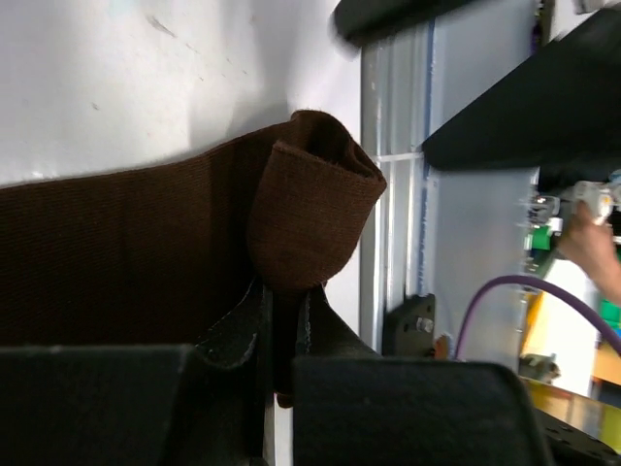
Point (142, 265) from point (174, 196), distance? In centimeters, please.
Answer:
It comes to 2.4 centimetres.
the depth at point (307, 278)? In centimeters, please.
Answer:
Point (307, 278) sits about 12.4 centimetres away.
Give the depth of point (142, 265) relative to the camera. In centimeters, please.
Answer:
11.6 centimetres, roughly.
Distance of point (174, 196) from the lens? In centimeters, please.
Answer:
12.1 centimetres from the camera.
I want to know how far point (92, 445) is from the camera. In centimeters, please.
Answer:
It's 2.9 centimetres away.
